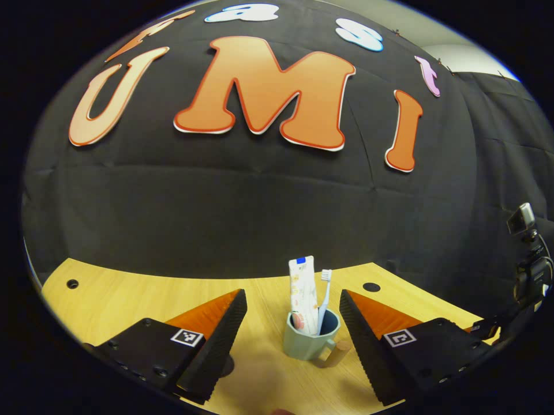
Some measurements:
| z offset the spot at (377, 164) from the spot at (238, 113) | 0.106 meters. |
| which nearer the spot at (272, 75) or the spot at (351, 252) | The spot at (272, 75). |
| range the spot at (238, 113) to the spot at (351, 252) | 0.504 meters. |
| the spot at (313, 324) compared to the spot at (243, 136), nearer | The spot at (313, 324). |
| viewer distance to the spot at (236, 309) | 0.114 meters. |
